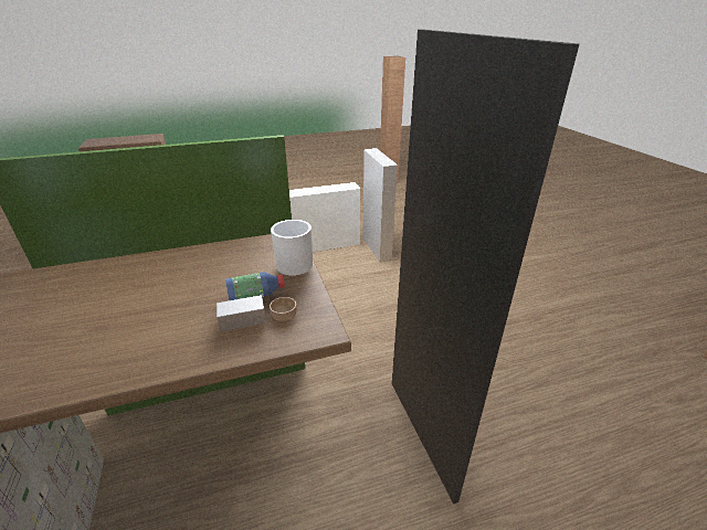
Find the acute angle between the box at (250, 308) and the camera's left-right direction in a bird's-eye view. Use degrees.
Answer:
17°
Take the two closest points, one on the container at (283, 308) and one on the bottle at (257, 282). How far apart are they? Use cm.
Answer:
3cm
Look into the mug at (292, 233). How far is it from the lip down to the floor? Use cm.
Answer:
10cm
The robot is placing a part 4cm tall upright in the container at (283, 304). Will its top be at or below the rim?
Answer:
no
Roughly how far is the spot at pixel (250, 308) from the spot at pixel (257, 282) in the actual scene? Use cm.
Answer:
8cm
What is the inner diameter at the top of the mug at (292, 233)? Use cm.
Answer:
9cm
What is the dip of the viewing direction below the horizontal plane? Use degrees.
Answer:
32°
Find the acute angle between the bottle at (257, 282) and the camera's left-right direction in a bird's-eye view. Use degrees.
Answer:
20°
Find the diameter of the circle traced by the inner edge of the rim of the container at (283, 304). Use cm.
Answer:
5cm
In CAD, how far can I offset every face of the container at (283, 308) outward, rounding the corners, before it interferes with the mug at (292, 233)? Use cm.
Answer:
12cm
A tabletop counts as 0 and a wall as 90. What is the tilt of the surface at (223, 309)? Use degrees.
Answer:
1°
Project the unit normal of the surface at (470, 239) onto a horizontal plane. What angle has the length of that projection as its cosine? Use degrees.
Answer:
0°
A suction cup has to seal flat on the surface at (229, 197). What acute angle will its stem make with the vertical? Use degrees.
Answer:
90°
